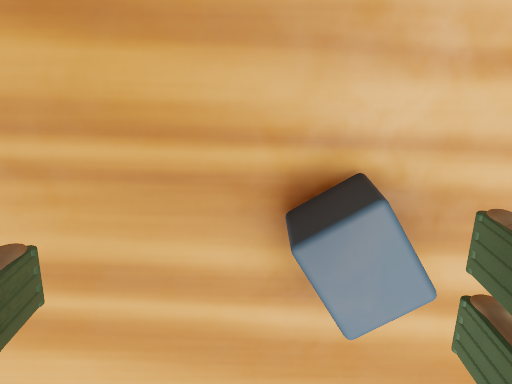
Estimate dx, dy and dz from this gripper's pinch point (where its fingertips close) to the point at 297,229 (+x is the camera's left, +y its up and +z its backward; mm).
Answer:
(-21, 6, -94)

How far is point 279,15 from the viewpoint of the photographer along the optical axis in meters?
0.223

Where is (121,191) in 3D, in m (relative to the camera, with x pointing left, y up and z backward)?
(0.074, 0.000, -0.250)

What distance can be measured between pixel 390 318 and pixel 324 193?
71mm

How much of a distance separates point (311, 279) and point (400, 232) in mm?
46

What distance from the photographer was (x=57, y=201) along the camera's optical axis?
25.2 centimetres

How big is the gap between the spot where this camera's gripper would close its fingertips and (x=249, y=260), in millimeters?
136

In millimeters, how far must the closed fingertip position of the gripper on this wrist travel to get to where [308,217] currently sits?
104

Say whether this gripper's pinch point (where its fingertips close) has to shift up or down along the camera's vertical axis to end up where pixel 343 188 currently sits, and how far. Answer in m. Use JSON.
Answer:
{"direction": "up", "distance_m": 0.026}

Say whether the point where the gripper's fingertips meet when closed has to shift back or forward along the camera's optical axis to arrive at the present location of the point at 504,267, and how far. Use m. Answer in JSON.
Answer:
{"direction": "back", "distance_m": 0.021}

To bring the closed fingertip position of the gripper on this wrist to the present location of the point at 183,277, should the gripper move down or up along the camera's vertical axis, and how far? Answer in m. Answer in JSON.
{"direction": "down", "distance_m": 0.026}

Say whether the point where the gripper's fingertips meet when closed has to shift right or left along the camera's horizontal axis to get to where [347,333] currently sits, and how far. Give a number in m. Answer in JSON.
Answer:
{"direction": "right", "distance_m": 0.046}

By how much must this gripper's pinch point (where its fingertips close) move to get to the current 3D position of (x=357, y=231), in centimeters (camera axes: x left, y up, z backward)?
(-4.7, 0.7, -7.6)

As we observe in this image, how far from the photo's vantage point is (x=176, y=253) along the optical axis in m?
0.262

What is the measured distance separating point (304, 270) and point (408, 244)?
0.161 feet

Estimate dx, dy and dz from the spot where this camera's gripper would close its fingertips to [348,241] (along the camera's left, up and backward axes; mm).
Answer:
(-43, 2, -77)

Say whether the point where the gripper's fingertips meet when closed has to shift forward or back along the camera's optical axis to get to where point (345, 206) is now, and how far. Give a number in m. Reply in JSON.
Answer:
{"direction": "forward", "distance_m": 0.087}

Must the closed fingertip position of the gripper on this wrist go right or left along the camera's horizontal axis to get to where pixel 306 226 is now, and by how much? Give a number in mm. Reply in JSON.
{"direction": "right", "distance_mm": 25}

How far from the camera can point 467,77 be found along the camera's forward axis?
0.232 m

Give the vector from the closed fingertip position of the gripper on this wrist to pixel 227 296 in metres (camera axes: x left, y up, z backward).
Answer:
(0.016, -0.038, -0.143)
